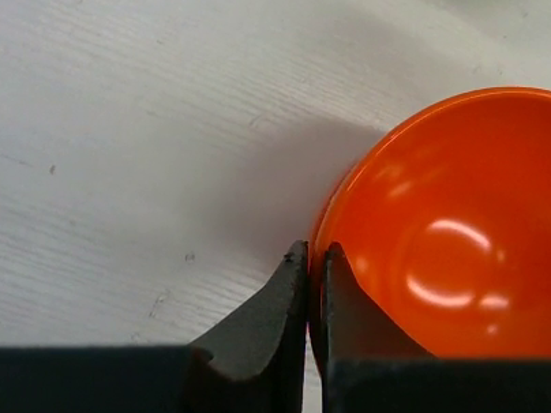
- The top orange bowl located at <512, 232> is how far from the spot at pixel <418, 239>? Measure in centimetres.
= 3.3
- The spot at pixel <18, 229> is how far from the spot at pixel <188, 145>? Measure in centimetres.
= 7.0
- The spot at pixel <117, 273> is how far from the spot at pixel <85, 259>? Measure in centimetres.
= 1.3
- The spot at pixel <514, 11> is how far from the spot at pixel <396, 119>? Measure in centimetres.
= 8.1
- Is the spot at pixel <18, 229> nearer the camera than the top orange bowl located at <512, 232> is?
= No.
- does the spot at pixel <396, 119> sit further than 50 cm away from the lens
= No.
